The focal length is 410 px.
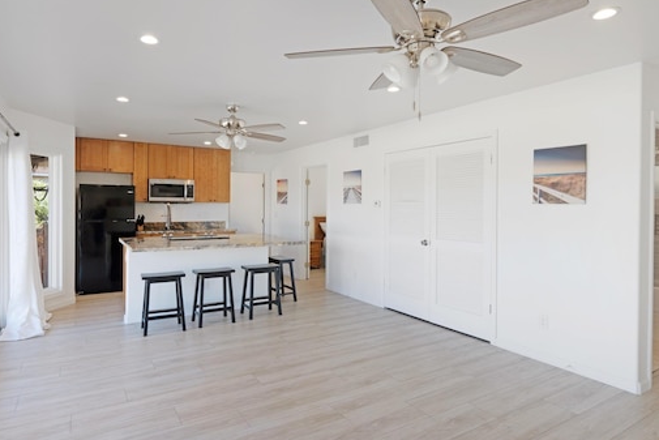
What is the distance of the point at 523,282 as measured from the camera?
13.0ft

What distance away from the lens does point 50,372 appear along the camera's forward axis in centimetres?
323

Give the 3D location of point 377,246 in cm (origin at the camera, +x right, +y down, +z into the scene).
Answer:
(68, 38, 583)

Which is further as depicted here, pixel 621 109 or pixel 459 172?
pixel 459 172

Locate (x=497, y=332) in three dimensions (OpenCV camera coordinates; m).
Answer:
(1.70, 1.14, 4.19)

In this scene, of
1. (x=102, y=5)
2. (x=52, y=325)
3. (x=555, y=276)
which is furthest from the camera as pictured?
(x=52, y=325)

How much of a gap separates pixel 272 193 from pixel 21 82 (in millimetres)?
5262

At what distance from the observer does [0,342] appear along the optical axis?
3.87 meters

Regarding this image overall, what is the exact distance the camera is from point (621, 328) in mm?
3263

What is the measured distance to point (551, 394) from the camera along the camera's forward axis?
10.2ft

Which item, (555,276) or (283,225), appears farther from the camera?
(283,225)

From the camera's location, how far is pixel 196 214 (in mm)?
7694

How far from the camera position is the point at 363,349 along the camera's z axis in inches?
158

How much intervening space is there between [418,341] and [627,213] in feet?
7.09

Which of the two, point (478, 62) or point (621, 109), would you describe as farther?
point (621, 109)

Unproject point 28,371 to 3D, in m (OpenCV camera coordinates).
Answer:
(-2.52, 1.27, 3.24)

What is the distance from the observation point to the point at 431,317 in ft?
16.2

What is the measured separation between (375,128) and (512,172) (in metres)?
2.21

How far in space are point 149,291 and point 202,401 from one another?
1935 mm

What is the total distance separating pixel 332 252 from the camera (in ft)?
22.4

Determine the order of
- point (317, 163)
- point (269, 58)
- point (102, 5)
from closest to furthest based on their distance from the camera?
point (102, 5)
point (269, 58)
point (317, 163)

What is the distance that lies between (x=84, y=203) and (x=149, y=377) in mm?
3940

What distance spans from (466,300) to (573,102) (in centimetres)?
219
